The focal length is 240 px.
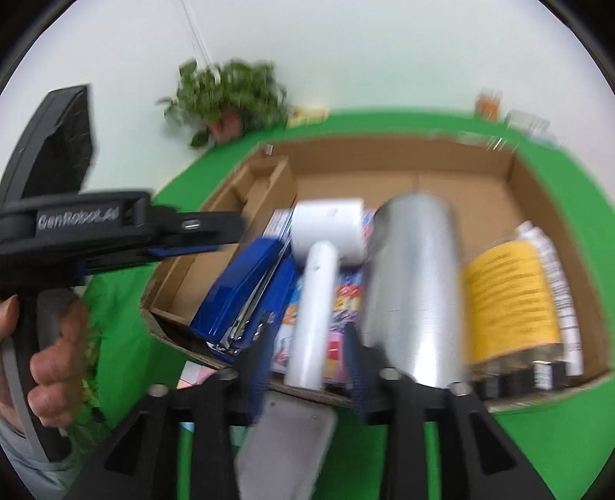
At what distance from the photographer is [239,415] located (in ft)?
0.200

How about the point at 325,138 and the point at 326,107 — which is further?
the point at 326,107

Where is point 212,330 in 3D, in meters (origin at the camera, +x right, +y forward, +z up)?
(-0.064, 0.144, -0.043)

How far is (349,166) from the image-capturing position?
36.3 centimetres

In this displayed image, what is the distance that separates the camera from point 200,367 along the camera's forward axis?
6.52 inches

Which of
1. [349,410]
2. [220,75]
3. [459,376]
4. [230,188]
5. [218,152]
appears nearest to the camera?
[459,376]

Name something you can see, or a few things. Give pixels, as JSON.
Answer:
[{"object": "open brown cardboard box", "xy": [538, 181]}, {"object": "clear bottle", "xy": [511, 304]}]

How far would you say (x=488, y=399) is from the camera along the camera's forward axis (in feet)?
0.318

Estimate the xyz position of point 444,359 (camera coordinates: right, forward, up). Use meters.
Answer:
(0.072, 0.103, -0.050)

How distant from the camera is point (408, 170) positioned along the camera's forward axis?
0.334m

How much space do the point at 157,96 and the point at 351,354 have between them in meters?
0.968

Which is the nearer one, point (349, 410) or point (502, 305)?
point (502, 305)

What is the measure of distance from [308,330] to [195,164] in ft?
2.800

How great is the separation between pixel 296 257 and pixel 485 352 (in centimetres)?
16.0

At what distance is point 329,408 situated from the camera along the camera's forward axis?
15.6 cm

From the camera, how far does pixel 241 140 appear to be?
770 mm

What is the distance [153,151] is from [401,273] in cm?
86.7

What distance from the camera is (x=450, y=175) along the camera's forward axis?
30.9cm
